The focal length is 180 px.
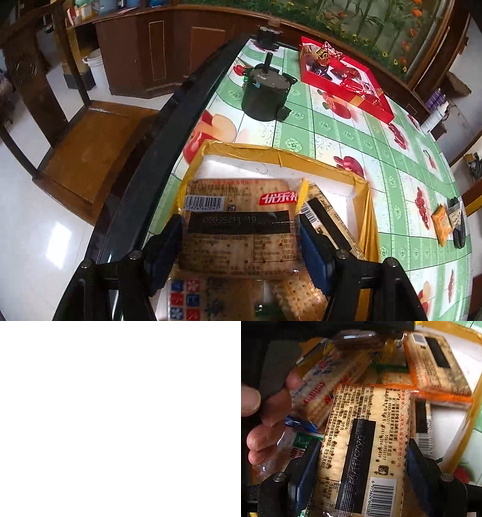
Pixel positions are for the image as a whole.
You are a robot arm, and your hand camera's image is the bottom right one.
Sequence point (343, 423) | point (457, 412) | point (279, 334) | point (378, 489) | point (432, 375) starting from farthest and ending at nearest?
point (457, 412) → point (432, 375) → point (343, 423) → point (378, 489) → point (279, 334)

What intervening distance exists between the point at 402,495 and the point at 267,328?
4.27 inches

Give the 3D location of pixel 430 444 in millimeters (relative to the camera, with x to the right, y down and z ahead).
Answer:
(54, 21, 133)

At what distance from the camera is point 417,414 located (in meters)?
0.14

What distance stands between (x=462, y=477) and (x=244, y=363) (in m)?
0.19

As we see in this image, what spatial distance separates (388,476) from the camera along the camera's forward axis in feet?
0.33

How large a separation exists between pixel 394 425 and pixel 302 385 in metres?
0.10

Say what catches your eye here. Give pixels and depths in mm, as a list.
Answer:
- orange-edged cracker packet (364, 456): 107 mm

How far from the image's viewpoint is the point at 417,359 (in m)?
0.16

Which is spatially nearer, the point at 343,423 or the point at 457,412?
the point at 343,423

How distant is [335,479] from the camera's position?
101 mm

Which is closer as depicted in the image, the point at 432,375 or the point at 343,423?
the point at 343,423

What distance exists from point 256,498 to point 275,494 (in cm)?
1.2

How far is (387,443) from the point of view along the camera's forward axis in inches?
4.35

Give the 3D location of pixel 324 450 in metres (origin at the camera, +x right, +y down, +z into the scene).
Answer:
(-0.023, 0.020, 0.110)

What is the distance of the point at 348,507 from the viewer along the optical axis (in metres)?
0.09

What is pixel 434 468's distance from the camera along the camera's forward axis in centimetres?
9.0

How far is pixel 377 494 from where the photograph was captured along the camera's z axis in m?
0.10
